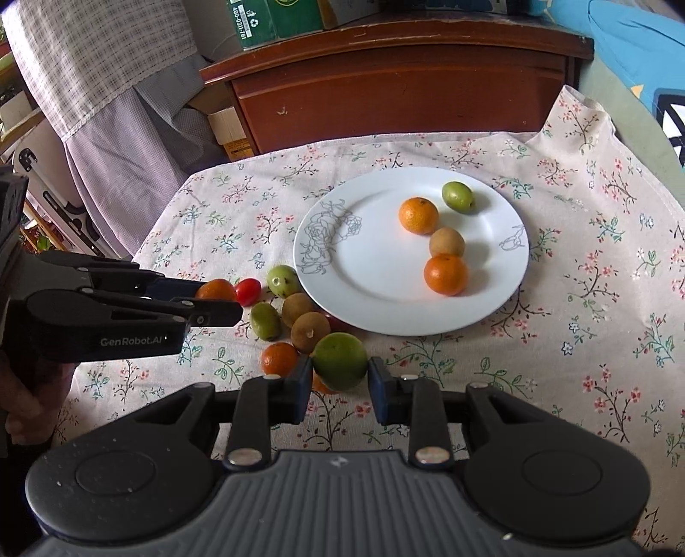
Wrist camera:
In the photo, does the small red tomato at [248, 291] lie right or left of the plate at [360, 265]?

left

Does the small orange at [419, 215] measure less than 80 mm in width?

yep

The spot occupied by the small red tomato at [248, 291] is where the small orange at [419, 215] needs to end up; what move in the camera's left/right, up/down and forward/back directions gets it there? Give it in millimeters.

left by 148 mm, down by 64 mm, forward by 11 mm

